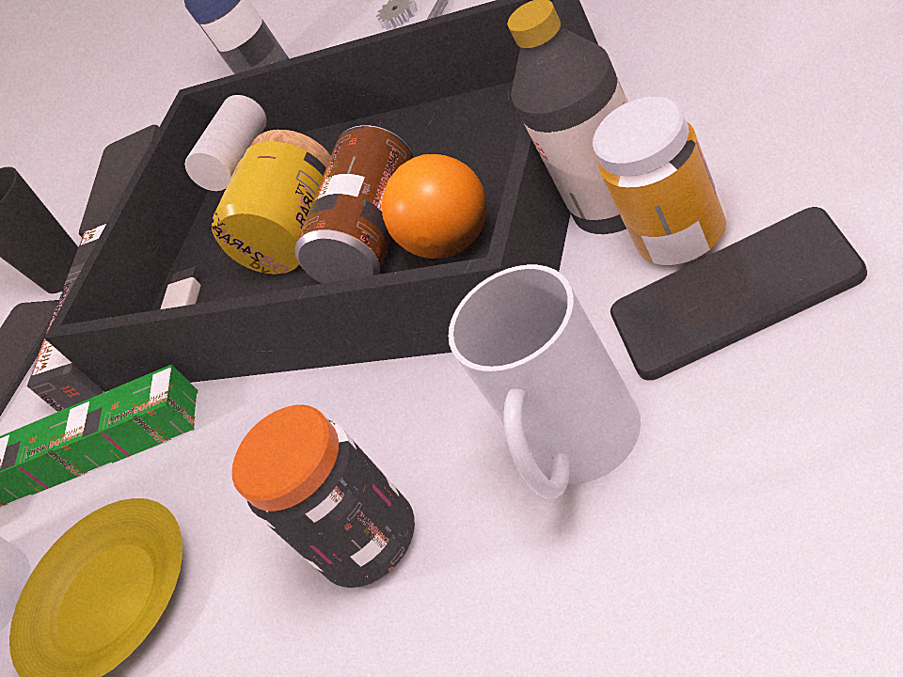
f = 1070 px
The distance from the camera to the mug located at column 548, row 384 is 0.559 meters.
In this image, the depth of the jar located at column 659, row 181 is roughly 0.638 meters.
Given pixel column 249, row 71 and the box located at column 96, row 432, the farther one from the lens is pixel column 249, row 71.
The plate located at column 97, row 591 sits 0.741 meters from the camera.
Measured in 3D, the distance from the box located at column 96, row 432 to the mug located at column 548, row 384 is 0.403 meters.
